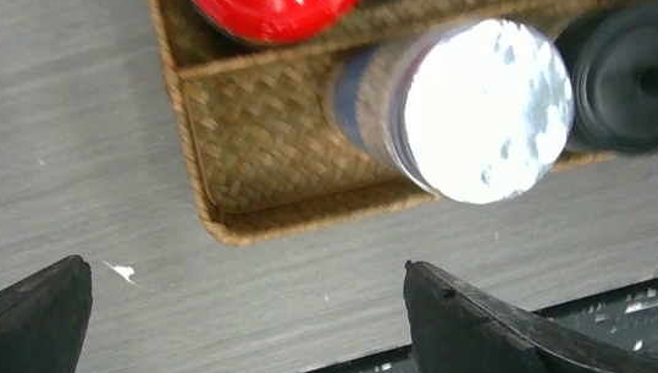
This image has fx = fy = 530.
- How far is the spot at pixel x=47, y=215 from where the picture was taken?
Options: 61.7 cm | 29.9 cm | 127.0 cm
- 29.9 cm
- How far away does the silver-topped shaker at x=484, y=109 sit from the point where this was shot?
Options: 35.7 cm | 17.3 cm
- 17.3 cm
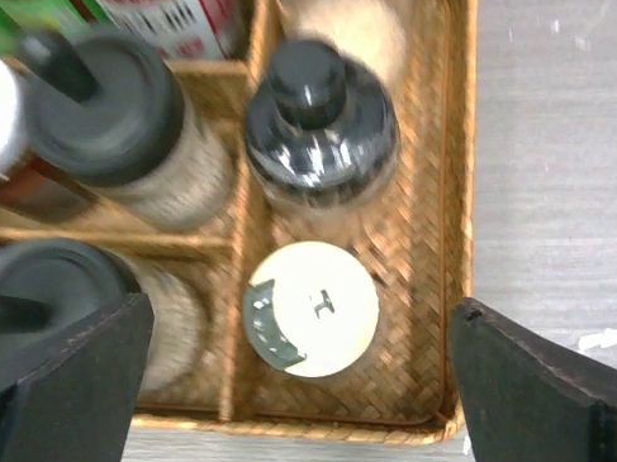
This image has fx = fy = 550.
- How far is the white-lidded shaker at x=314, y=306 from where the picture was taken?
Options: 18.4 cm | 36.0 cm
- 18.4 cm
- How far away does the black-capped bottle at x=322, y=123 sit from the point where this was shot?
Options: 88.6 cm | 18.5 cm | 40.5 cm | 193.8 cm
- 18.5 cm
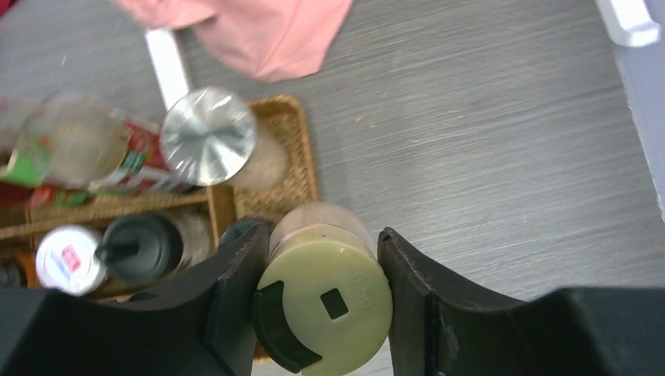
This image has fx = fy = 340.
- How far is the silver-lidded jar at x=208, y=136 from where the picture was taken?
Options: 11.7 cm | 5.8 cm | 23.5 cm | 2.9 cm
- 23.5 cm
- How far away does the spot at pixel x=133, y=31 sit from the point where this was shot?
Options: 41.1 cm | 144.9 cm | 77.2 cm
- 41.1 cm
